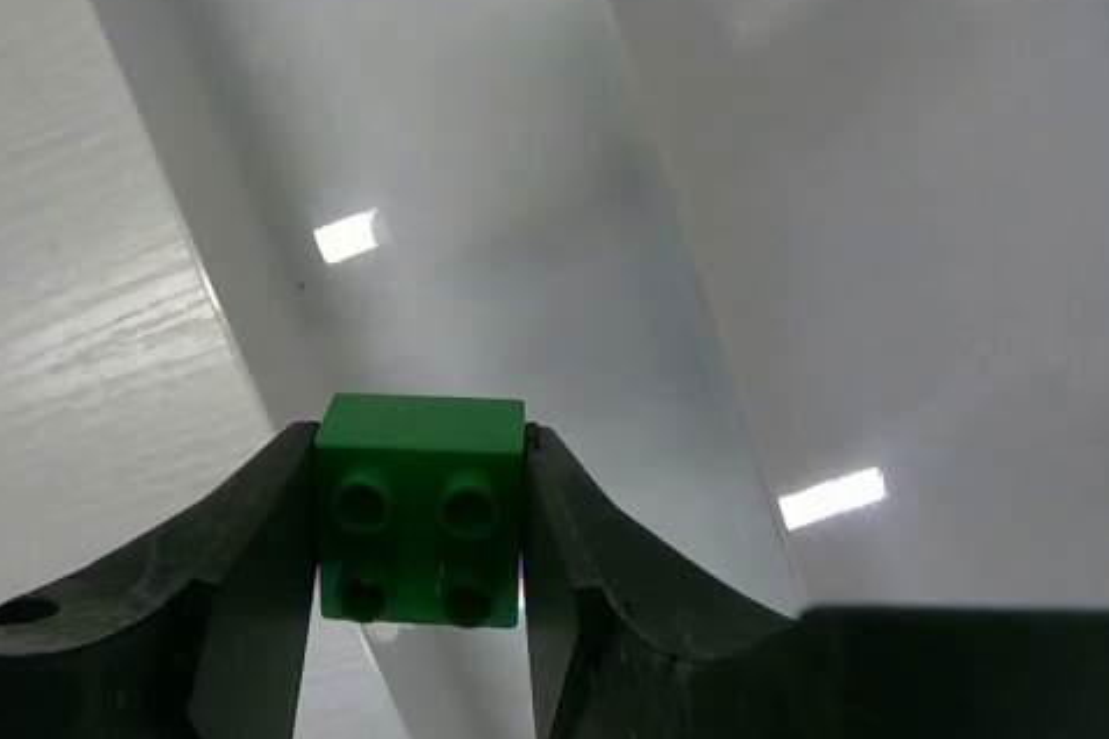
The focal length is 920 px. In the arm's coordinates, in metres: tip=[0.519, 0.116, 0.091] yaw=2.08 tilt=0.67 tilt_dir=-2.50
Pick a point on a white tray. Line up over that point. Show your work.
White tray: at (389, 82)
Going straight down, the gripper lands at: (419, 447)
Gap right in the image ≈ -0.016 m
Gap up in the image ≈ 0.062 m
Image right, in the arm's axes = (cos(yaw), sin(yaw)) = (cos(2.08), sin(2.08)) = (-0.487, 0.873)
Image up, in the arm's axes = (-sin(yaw), cos(yaw)) = (-0.873, -0.487)
Move = gap right × image right + gap up × image up = -0.016 × (-0.487, 0.873) + 0.062 × (-0.873, -0.487) = (-0.046, -0.044) m
Goal = tip + move = (0.519, 0.116) + (-0.046, -0.044) = (0.473, 0.072) m
Length of the move = √((-0.046)² + (-0.044)²) = 0.064 m
Already lined up (within 0.02 m)? 0.064 ≥ 0.02, so no
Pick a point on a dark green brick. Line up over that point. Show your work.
Dark green brick: at (421, 512)
Going straight down, the gripper lands at: (419, 447)
Gap right in the image ≈ 0.003 m
Gap up in the image ≈ -0.004 m
Image right, in the arm's axes = (cos(yaw), sin(yaw)) = (cos(2.08), sin(2.08)) = (-0.487, 0.873)
Image up, in the arm's axes = (-sin(yaw), cos(yaw)) = (-0.873, -0.487)
Move = gap right × image right + gap up × image up = 0.003 × (-0.487, 0.873) + (-0.004) × (-0.873, -0.487) = (0.002, 0.005) m
Goal = tip + move = (0.519, 0.116) + (0.002, 0.005) = (0.521, 0.121) m
Length of the move = √(0.002² + 0.005²) = 0.005 m
Already lined up (within 0.02 m)? 0.005 < 0.02, so yes
